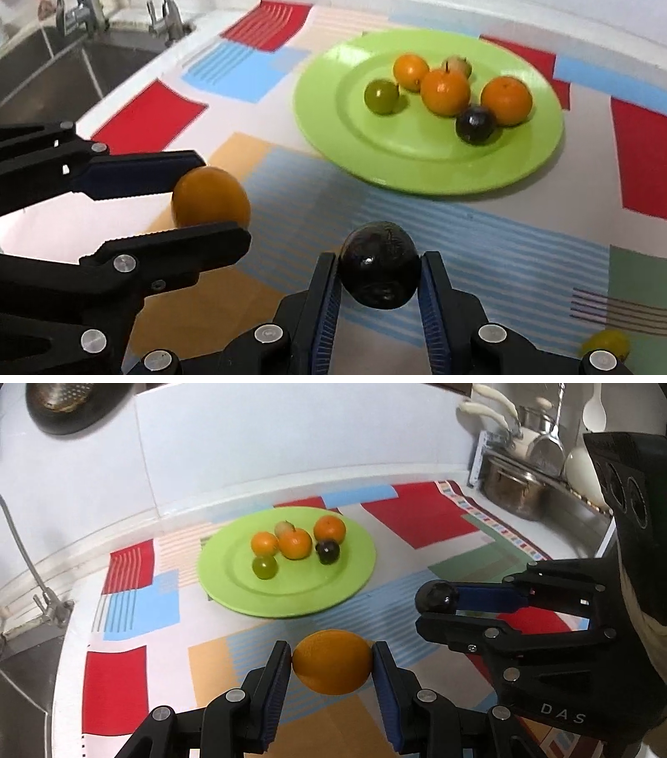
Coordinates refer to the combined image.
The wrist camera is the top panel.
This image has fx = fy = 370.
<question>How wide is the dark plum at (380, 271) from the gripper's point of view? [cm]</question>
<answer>2.6 cm</answer>
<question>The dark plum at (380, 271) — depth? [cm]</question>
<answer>10.8 cm</answer>
